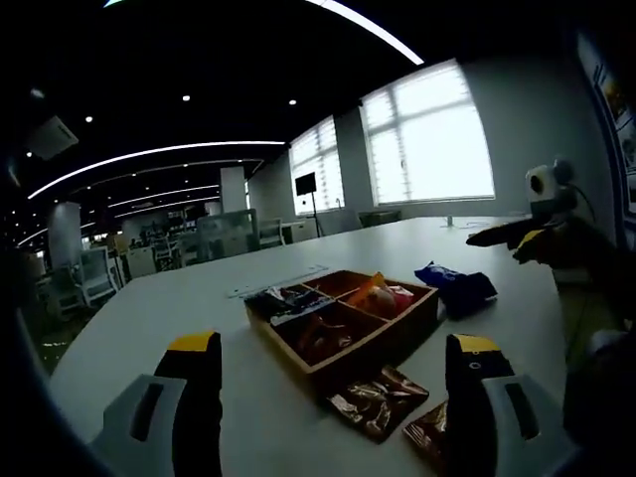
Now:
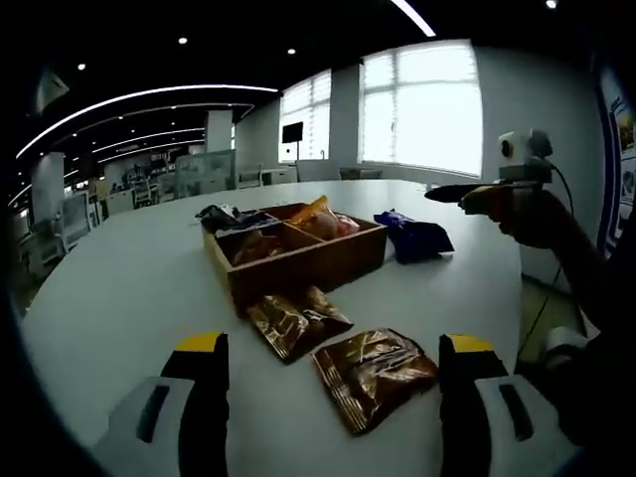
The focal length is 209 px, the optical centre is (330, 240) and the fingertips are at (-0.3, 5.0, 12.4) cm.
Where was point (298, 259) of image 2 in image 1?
[369, 344]
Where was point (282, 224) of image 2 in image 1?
[337, 302]
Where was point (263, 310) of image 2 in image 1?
[347, 399]
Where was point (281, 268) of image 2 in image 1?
[354, 356]
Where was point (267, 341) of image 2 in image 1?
[355, 425]
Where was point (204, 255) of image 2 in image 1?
[253, 336]
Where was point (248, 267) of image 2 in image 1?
[327, 365]
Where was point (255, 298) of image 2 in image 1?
[336, 389]
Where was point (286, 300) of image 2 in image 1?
[365, 385]
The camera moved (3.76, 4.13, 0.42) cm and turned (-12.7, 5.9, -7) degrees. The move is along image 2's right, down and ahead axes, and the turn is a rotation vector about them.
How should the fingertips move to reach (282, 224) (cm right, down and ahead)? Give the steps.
Match in image 1: (337, 302)
Lens distortion: small
Corrected for the turn = (337, 302) rotated by (12.7, -5.9, 7) degrees = (311, 253)
Shift in x = 311 - 282 = 29 px
Pixels from centre = 311 - 330 = -19 px
Depth = (focal length * move right - pixels from centre * move ahead) / shift = (209 * 3.76 - (-19) * 0.42) / 29 = (785.84 - (-7.98)) / 29 = 793.82 / 29 = 27.4 cm
Right of the camera = (x - centre x) * depth / focal length = (282 - 330) * 27.4 / 209 = -6.3 cm
Down from the camera = (y - centre y) * depth / focal length = (224 - 240) * 27.4 / 209 = -2.1 cm
From the fingertips = (right, down, depth) - fingertips = (-6.3, -2.1, 27.4) - (-0.3, 5.0, 12.4) = (-6.0, -7.1, 15.0) cm
Is that point where the fingertips would close? no
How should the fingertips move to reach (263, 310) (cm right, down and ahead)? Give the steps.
Match in image 1: (347, 399)
Lens distortion: too large to triangulate
Depth: about 15.4 cm
Right of the camera: about -5.3 cm
Down from the camera: about 5.6 cm
From the fingertips = (right, down, depth) - fingertips = (-5.3, 5.6, 15.4) - (-0.3, 5.0, 12.4) = (-5.0, 0.6, 3.0) cm
Is that point where the fingertips would close? no
